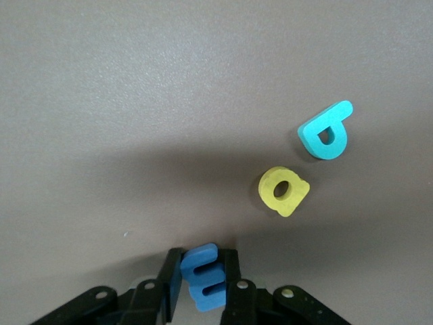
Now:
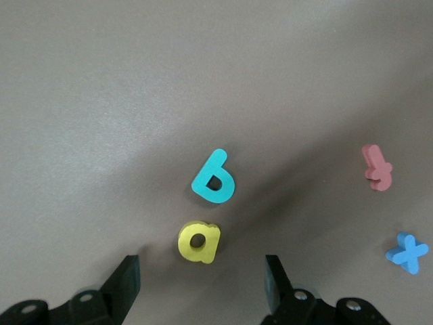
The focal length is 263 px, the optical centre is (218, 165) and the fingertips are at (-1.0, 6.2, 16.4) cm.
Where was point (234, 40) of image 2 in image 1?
out of view
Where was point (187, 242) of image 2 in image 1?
[272, 186]
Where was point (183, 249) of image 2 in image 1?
[265, 191]
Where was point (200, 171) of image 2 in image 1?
[318, 117]
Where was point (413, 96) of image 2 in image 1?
out of view
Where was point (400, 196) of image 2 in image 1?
out of view
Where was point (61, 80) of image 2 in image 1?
out of view
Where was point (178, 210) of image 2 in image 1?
[274, 150]
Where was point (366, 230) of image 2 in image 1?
out of view
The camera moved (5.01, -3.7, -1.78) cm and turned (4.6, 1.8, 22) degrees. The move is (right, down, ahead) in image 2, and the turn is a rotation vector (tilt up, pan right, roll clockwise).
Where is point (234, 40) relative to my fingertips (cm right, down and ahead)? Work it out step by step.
Same point in image 1: out of view, so can't triangulate
Depth by eye ≈ 17.1 cm
Right of the camera = (x − centre x) × depth ÷ focal length = (234 − 218) × 17.1 ÷ 263 = 1.0 cm
Down from the camera = (y − centre y) × depth ÷ focal length = (40 − 165) × 17.1 ÷ 263 = -8.1 cm
From the fingertips = (right, down, depth) − fingertips = (1.0, -8.1, 17.1) − (-1.0, 6.2, 16.4) = (2.0, -14.3, 0.7) cm
Between the fingers? no
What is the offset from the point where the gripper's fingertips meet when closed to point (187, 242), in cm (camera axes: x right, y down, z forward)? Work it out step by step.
Same point in image 1: (272, 186)
Lens distortion: small
Corrected for the turn = (272, 186) rotated by (-4.6, -1.8, -22) degrees = (272, 186)
Shift in x = 272 − 187 = 85 px
Pixels from centre = 272 − 218 = 54 px
Depth = (focal length × move right − pixels from centre × move ahead) ÷ shift = (263 × 5.01 − 54 × (-1.78)) ÷ 85 = (1317.63 − (-96.12)) ÷ 85 = 1413.75 ÷ 85 = 16.6 cm
Right of the camera = (x − centre x) × depth ÷ focal length = (187 − 218) × 16.6 ÷ 263 = -2.0 cm
Down from the camera = (y − centre y) × depth ÷ focal length = (242 − 165) × 16.6 ÷ 263 = 4.9 cm
From the fingertips = (right, down, depth) − fingertips = (-2.0, 4.9, 16.6) − (-1.0, 6.2, 16.4) = (-1.0, -1.3, 0.2) cm
Between the fingers? maybe
